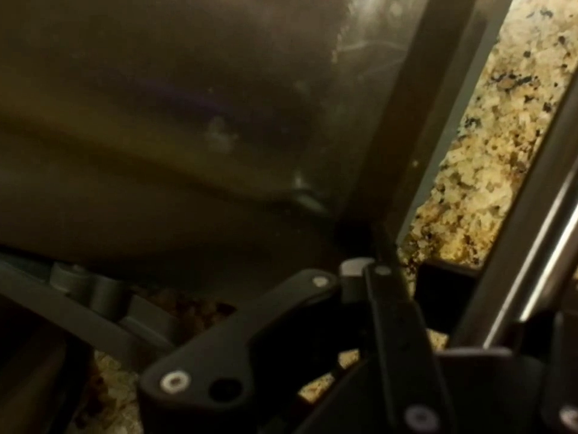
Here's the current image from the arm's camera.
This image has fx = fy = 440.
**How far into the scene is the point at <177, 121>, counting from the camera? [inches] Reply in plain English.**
Relative to the camera, the point at <177, 121> sits at a depth of 5.7 inches.

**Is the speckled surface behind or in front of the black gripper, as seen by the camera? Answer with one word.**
Behind

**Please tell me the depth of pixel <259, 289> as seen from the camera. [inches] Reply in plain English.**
The scene depth at pixel <259, 289> is 4.6 inches.

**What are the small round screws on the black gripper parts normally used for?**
Holding parts together

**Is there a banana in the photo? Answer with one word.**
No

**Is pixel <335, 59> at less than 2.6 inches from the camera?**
no

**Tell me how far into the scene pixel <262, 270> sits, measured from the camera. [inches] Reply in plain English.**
In camera coordinates, pixel <262, 270> has a depth of 6.7 inches.

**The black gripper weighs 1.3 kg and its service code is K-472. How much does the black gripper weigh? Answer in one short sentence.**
The black gripper weighs 1.3 kg.

